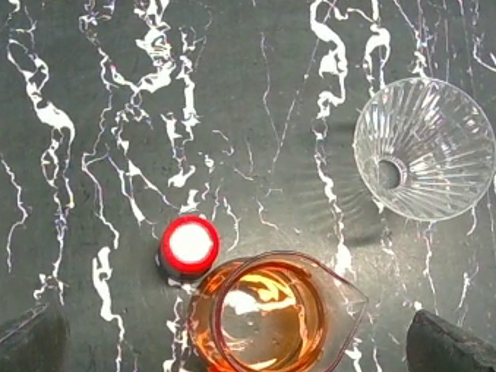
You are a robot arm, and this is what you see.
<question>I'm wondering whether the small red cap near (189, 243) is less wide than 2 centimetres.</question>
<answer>No</answer>
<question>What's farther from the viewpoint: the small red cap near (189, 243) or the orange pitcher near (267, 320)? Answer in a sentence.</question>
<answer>Comparing the small red cap near (189, 243) with the orange pitcher near (267, 320), the object at greater depth is the orange pitcher.</answer>
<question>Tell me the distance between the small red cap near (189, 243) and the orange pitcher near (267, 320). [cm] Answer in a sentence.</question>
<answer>The actual distance between the small red cap near (189, 243) and the orange pitcher near (267, 320) is close to 10.6 centimetres.</answer>
